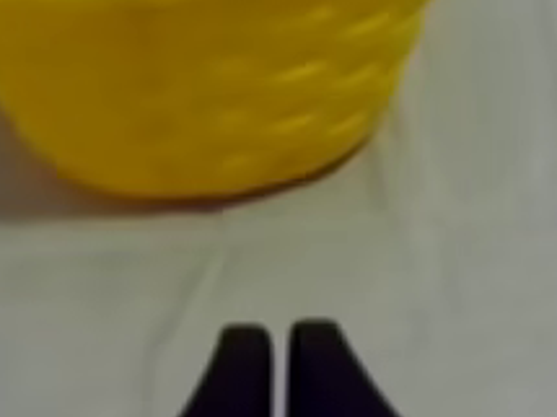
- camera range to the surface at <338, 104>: 35.6 cm
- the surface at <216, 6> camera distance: 29.4 cm
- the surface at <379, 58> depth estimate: 34.9 cm
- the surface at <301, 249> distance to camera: 36.8 cm
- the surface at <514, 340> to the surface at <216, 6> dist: 14.9 cm
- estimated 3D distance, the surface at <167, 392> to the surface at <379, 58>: 13.6 cm
